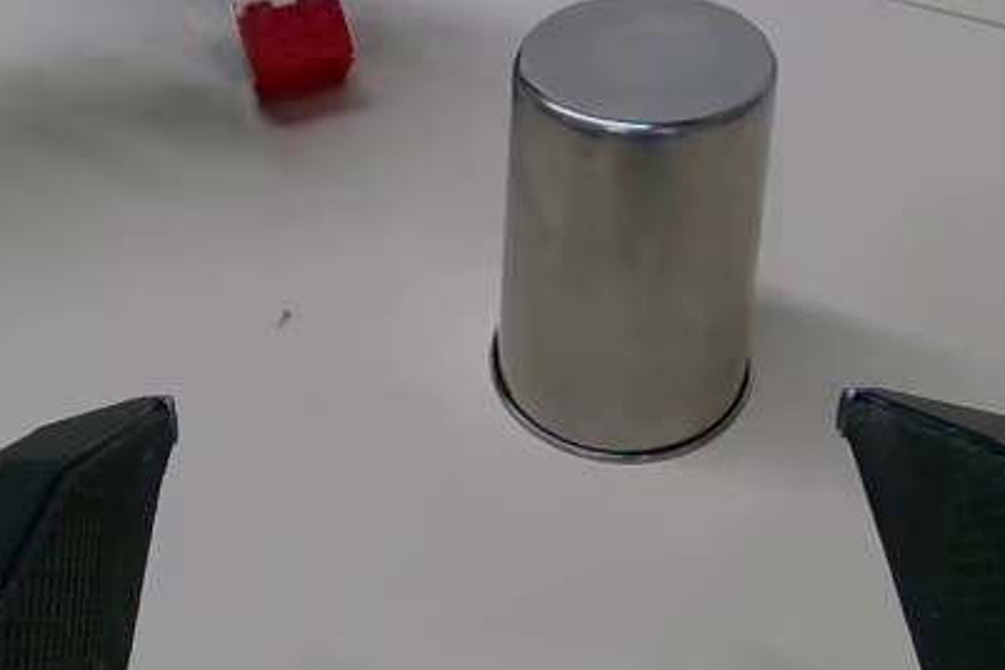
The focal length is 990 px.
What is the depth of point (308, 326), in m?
0.247
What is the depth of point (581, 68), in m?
0.175
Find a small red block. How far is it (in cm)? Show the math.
Location: (298, 43)
Edges: (248, 55), (349, 30)
Size in the image = √((349 - 248)² + (55 - 30)²) = 104 px
Real size ≈ 3.2 cm
Depth = focal length × real size / size in the image = 990 × 3.2 / 104 = 30.5 cm
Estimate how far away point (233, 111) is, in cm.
31.3
